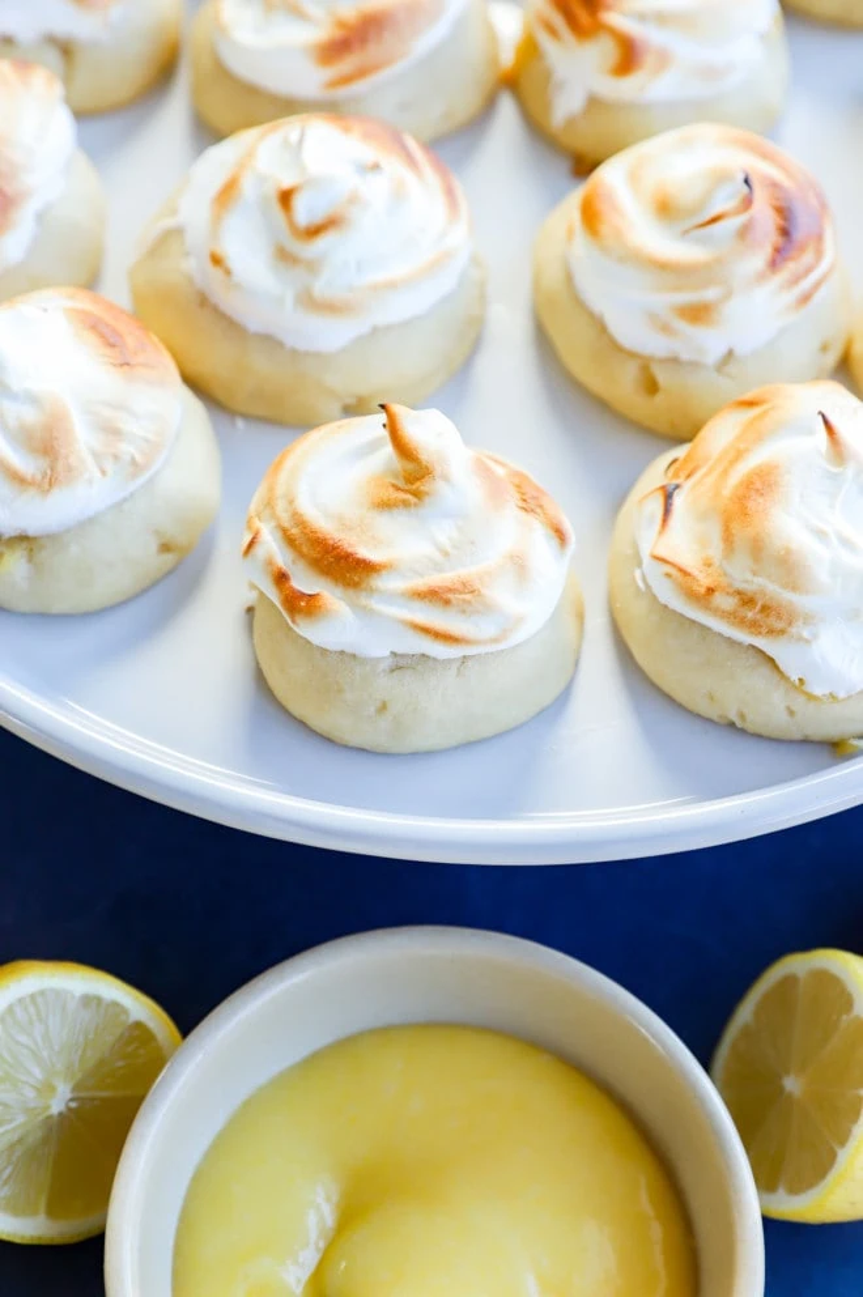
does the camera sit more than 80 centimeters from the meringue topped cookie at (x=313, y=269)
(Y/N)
N
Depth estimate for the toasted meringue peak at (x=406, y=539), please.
approximately 35.0 centimeters
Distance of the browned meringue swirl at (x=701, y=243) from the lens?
approximately 37.4 centimeters
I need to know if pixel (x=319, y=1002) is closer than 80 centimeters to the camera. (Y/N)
Y
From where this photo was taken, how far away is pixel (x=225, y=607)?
approximately 37.5 centimeters
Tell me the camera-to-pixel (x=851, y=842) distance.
approximately 39.6 centimeters
